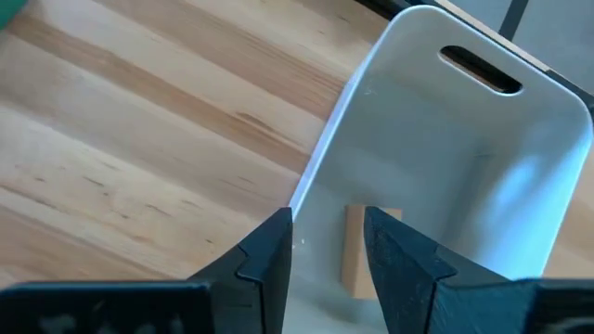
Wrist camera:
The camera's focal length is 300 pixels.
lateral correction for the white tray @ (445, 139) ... Right.
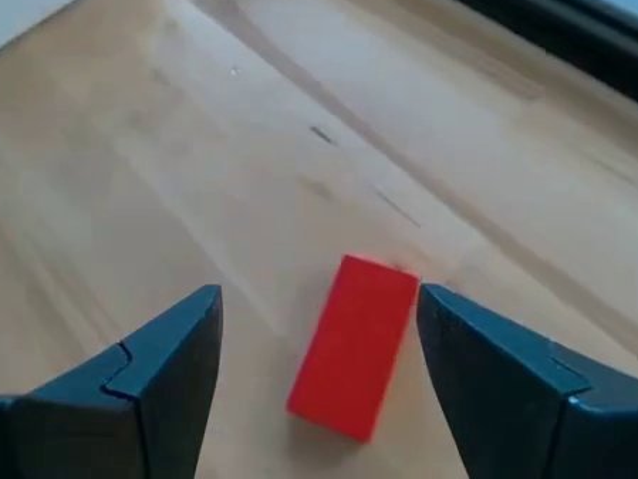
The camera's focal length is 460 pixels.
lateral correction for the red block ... Right.
